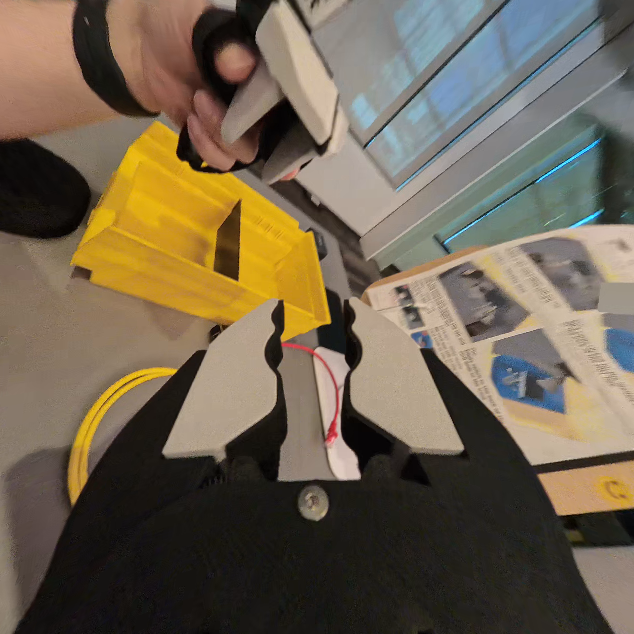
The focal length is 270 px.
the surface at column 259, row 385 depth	8.0 cm
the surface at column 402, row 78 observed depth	241.5 cm
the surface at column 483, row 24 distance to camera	219.5 cm
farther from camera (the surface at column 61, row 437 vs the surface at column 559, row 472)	the surface at column 559, row 472
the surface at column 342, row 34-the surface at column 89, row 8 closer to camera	the surface at column 89, row 8
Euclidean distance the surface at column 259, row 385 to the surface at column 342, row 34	306.4 cm
